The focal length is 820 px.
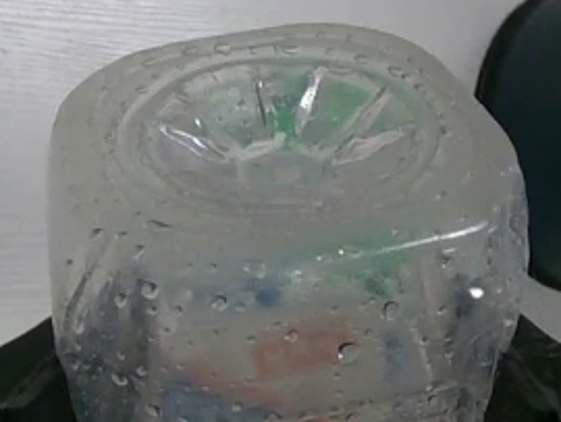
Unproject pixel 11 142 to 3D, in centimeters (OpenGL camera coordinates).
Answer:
(-12.6, 3.2, -39.1)

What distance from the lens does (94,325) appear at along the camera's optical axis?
0.368 ft

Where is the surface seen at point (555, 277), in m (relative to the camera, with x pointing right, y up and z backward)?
(0.199, -0.048, -0.575)

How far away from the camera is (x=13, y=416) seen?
0.086 metres

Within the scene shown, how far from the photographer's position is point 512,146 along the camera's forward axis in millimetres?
526

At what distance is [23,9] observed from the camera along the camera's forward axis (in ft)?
1.292

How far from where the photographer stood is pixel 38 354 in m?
0.106

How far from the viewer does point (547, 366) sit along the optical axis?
0.311 ft

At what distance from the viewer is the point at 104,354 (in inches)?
4.40

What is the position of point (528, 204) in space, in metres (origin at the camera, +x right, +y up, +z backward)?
(0.166, 0.004, -0.534)

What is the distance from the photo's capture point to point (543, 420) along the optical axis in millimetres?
80

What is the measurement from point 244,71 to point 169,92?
0.014 metres

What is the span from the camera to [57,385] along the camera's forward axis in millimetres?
100
